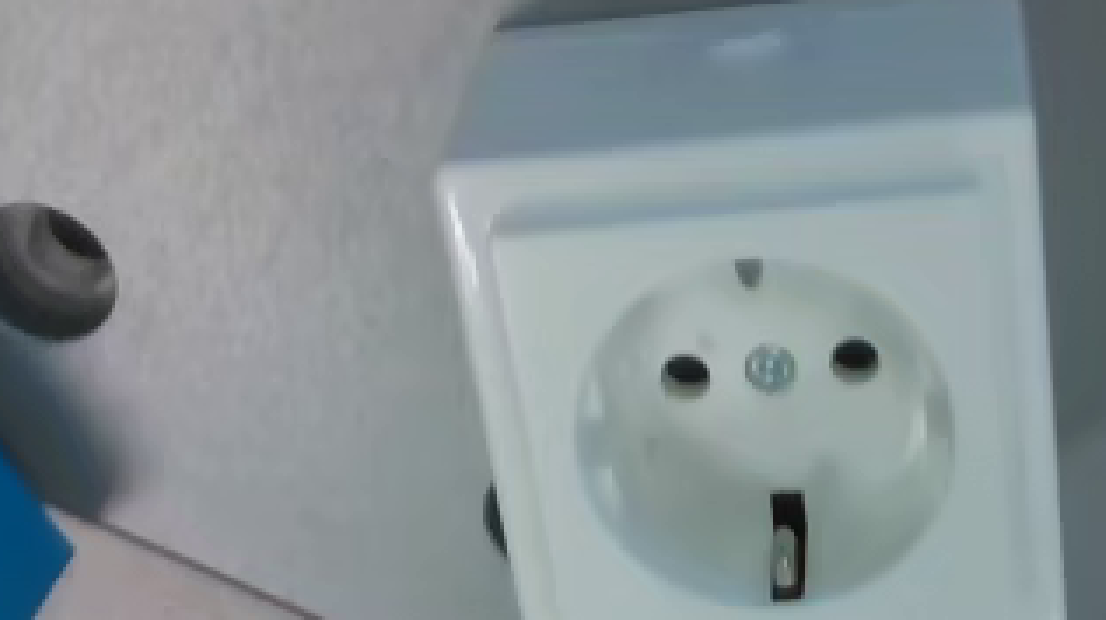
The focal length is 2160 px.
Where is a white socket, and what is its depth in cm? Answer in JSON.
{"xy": [747, 225], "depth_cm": 21.1}
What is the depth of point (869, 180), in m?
0.211
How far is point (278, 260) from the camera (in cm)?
26.9
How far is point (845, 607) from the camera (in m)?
0.232
